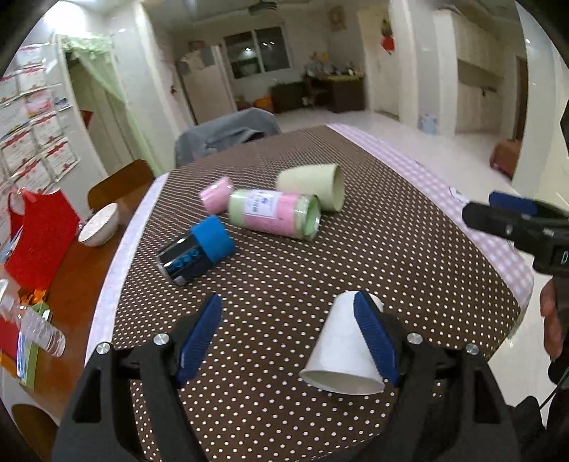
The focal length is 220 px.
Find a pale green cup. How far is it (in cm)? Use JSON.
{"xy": [313, 185], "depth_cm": 32.8}
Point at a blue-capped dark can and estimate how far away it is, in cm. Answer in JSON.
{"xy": [197, 251], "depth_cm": 28.6}
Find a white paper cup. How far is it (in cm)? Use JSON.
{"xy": [343, 350], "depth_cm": 14.7}
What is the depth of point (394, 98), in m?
2.81
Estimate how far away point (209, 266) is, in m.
0.31
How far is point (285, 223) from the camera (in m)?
0.30
